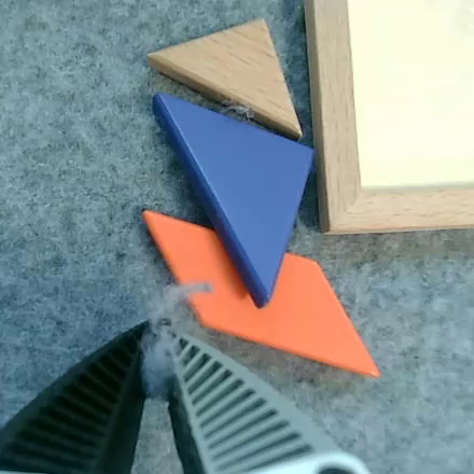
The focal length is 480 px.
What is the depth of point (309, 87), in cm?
14.1
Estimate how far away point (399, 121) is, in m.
0.137
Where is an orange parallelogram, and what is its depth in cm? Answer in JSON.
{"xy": [304, 322], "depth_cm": 12.5}
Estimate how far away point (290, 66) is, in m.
0.142
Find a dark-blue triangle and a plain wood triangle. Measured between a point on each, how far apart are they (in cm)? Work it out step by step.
Dark-blue triangle: at (249, 172), depth: about 12.7 cm
Plain wood triangle: at (232, 65), depth: about 13.3 cm
Gap in the image plane: about 3.0 cm
Depth gap = 13.3 - 12.7 = 0.6 cm
Distance = sqrt(gap in the image plane^2 + depth gap^2) = sqrt(3.0^2 + 0.6^2) = 3.1 cm
